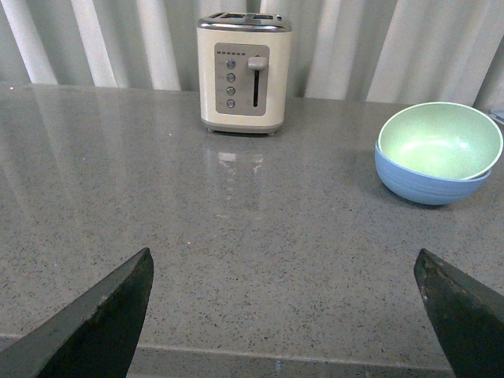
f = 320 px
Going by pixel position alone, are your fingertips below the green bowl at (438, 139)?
Yes.
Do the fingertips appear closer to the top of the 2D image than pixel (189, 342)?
Yes.
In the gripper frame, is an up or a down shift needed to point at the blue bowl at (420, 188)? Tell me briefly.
It's down.
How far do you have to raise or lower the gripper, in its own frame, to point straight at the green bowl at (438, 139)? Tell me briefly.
It's 80 mm down.
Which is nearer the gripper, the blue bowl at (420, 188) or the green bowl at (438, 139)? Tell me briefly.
The closer one is the blue bowl.
